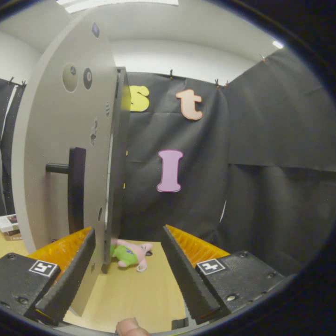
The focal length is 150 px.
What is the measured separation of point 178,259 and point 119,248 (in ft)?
2.036

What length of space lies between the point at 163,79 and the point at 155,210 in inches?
44.97

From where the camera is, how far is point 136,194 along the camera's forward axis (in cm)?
99.8

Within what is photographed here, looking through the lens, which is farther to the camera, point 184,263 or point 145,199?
point 145,199

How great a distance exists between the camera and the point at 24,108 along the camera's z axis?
2.84 inches

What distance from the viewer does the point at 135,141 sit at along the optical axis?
100.0 centimetres

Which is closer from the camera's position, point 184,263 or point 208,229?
point 184,263

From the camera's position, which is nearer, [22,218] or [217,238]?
[22,218]

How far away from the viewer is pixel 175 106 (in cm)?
104.4

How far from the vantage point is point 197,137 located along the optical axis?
1.065 metres

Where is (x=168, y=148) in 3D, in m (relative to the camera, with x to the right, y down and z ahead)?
(0.002, -0.150, 1.037)

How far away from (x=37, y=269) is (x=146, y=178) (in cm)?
97.0

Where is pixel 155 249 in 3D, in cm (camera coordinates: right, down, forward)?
(-3.9, 53.4, 76.8)

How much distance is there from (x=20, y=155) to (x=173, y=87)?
1215 mm

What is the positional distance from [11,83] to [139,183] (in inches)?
62.26

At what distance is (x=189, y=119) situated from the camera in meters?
1.059

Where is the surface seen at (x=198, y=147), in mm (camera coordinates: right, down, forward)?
(223, -166, 1071)

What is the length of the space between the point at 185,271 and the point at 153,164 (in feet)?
3.114

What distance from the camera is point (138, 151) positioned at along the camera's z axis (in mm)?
1003

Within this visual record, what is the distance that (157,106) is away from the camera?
102.7 centimetres

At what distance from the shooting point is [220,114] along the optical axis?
3.600ft
